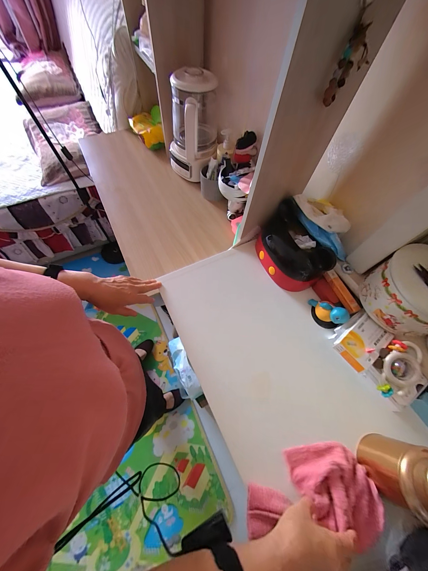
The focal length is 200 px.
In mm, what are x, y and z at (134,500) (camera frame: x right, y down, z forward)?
(-372, 1006, 939)

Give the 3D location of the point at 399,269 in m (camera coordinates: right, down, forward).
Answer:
(0.369, -0.032, 0.398)

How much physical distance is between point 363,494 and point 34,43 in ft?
10.00

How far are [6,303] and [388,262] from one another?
60.9cm

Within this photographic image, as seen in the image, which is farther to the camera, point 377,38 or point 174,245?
point 174,245

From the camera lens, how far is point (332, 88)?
0.30 metres

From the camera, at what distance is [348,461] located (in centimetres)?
38.1

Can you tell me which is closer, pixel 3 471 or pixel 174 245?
pixel 3 471

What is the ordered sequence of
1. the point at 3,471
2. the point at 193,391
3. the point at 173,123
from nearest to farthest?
the point at 3,471 → the point at 173,123 → the point at 193,391

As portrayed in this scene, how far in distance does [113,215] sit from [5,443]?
0.75 metres

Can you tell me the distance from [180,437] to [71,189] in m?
1.48

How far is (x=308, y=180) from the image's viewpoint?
0.50 m

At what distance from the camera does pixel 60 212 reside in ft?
3.88

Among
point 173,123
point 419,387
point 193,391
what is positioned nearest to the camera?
point 419,387

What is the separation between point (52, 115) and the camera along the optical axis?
127.3 centimetres

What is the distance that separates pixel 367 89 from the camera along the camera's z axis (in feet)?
1.16

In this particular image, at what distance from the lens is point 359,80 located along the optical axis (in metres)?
0.33

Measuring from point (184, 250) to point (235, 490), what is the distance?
1.12 m

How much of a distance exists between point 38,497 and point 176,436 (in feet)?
3.73

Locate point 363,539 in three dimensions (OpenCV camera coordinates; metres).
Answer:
(0.251, 0.425, 0.337)

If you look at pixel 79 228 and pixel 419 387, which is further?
pixel 79 228

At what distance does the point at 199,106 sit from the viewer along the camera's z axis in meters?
0.63

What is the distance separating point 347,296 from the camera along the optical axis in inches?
19.58
